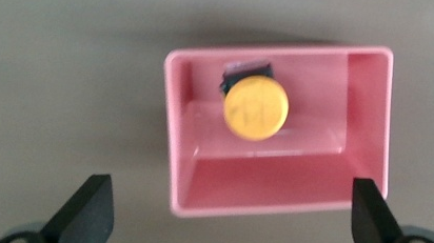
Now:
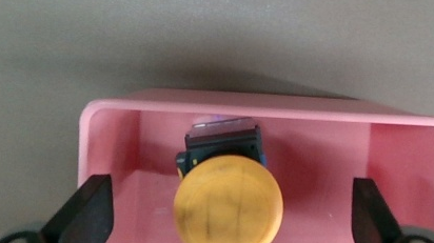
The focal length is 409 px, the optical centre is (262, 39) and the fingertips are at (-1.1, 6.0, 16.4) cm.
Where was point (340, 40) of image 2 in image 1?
[322, 2]
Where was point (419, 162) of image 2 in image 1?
[372, 77]
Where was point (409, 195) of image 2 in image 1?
[369, 100]
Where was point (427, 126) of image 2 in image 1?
[374, 53]
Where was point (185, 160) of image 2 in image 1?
[226, 86]
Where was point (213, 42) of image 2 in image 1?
[234, 11]
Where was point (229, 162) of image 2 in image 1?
[254, 79]
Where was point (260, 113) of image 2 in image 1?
[271, 54]
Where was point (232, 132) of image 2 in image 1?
[253, 68]
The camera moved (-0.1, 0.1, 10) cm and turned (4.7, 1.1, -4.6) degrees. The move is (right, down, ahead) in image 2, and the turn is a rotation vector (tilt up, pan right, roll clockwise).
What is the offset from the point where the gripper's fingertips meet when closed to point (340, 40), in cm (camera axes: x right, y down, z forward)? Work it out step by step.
Same point in image 1: (322, 2)
Lens distortion: small
Without the rotation = (322, 2) rotated by (-4.7, -1.1, 4.6) degrees = (315, 40)
Parallax in x = 315 - 340 = -25 px
Pixels from centre = 315 - 262 = 53 px
Depth = (focal length * move right - pixels from centre * move ahead) / parallax = (409 * (-0.1) - 53 * 10) / (-25) = (-40.9 - 530) / (-25) = -570.9 / (-25) = 22.8 cm
Right of the camera = (x - centre x) * depth / focal length = (340 - 262) * 22.8 / 409 = 4.3 cm
Down from the camera = (y - centre y) * depth / focal length = (40 - 39) * 22.8 / 409 = 0.1 cm
From the fingertips = (right, down, depth) - fingertips = (4.3, 0.1, 22.8) - (-1.1, 6.0, 16.4) = (5.4, -5.9, 6.4) cm
Between the fingers? no
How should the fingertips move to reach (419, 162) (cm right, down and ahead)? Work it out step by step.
Same point in image 1: (372, 77)
Lens distortion: small
Without the rotation = (372, 77) rotated by (-4.7, -1.1, 4.6) degrees = (360, 119)
Parallax in x = 360 - 419 = -59 px
Pixels from centre = 360 - 262 = 98 px
Depth = (focal length * move right - pixels from centre * move ahead) / parallax = (409 * (-0.1) - 98 * 10) / (-59) = (-40.9 - 980) / (-59) = -1020.9 / (-59) = 17.3 cm
Right of the camera = (x - centre x) * depth / focal length = (419 - 262) * 17.3 / 409 = 6.6 cm
Down from the camera = (y - centre y) * depth / focal length = (162 - 39) * 17.3 / 409 = 5.2 cm
From the fingertips = (right, down, depth) - fingertips = (6.6, 5.2, 17.3) - (-1.1, 6.0, 16.4) = (7.7, -0.8, 0.9) cm
Between the fingers? no
